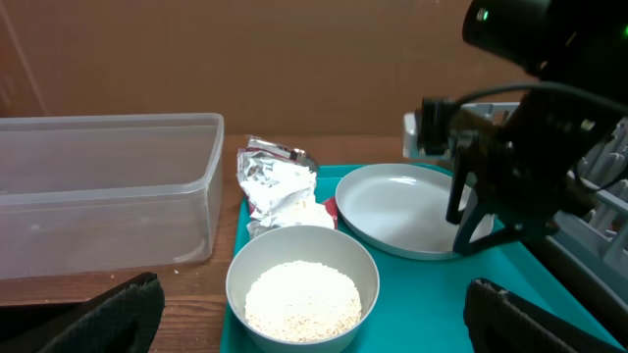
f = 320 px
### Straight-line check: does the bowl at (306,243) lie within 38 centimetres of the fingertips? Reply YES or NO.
YES

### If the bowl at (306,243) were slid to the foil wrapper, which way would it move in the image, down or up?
up

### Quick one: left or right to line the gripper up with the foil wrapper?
left

